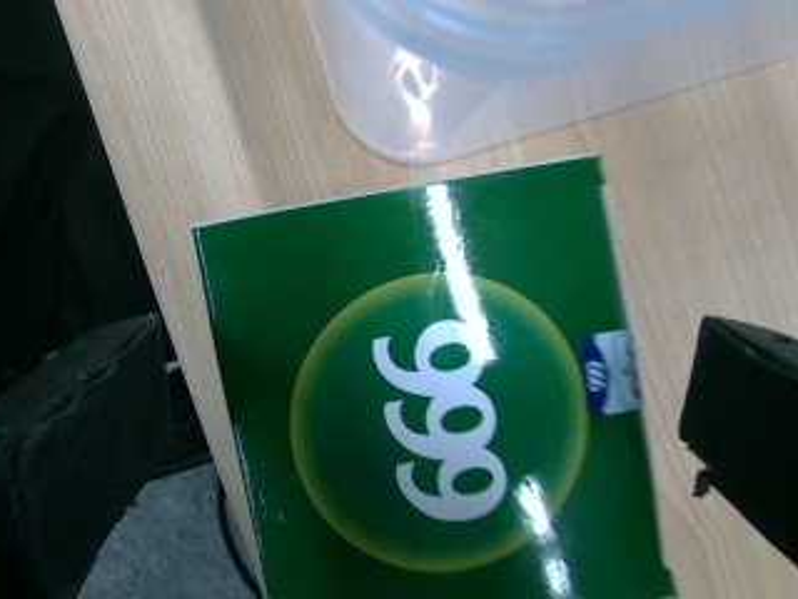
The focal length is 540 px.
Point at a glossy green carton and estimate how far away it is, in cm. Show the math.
Position in the image: (425, 355)
Edges: (237, 442), (633, 375)
Size in pixels = sqrt((633 - 237)^2 + (442 - 375)^2) = 402 px
Physical size ≈ 7.3 cm
Distance from the camera = focal length * physical size / size in pixels = 540 * 7.3 / 402 = 9.8 cm
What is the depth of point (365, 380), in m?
0.097
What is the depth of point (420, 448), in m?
0.098
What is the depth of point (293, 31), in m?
0.176
